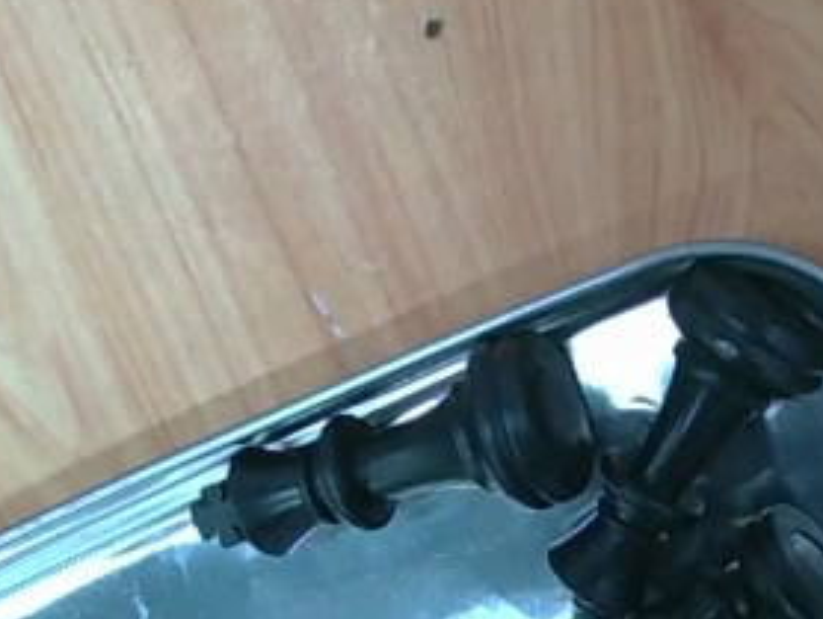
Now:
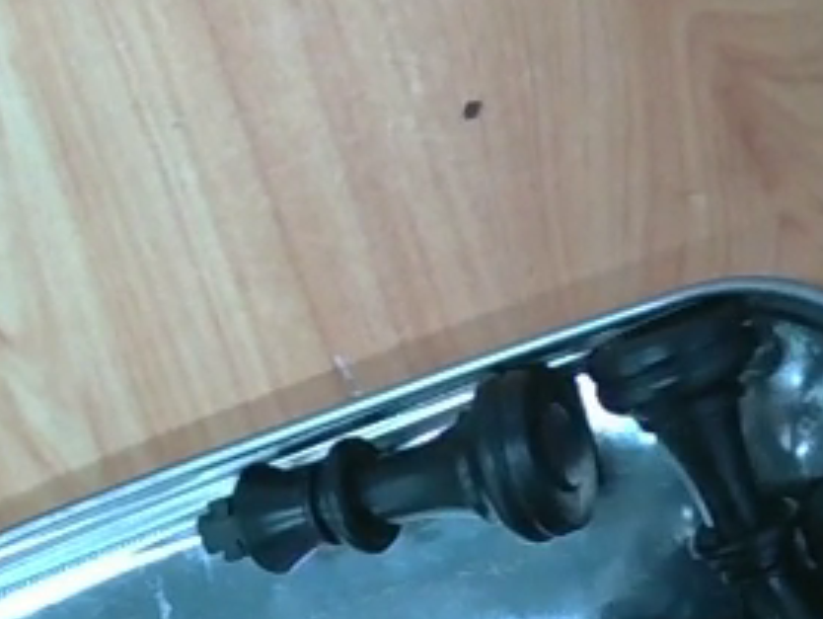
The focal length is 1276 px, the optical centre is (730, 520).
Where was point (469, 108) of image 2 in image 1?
[429, 26]
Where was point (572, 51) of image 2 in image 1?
out of view
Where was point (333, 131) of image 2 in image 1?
[291, 60]
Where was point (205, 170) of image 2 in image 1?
[162, 108]
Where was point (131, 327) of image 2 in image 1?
[97, 276]
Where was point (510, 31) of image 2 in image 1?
out of view
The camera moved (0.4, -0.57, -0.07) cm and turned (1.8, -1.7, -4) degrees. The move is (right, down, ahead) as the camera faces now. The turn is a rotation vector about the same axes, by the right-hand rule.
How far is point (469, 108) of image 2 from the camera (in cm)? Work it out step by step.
Match in image 1: (429, 26)
Lens distortion: small
With the camera's turn undone = (429, 26) rotated by (-1.8, 1.7, 4) degrees = (505, 56)
Disparity in y = 56 - 108 = -52 px
Pixels from centre = 56 - 520 = -464 px
Depth = (focal length · move down - pixels from centre · move ahead) / disparity = (1276 · (-0.57) - (-464) · (-0.07)) / (-52) = (-727.32 - 32.48) / (-52) = -759.8 / (-52) = 14.6 cm
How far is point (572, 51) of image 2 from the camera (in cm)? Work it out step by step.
Match in image 1: out of view, so can't triangulate
Estimated depth ≈ 13.9 cm
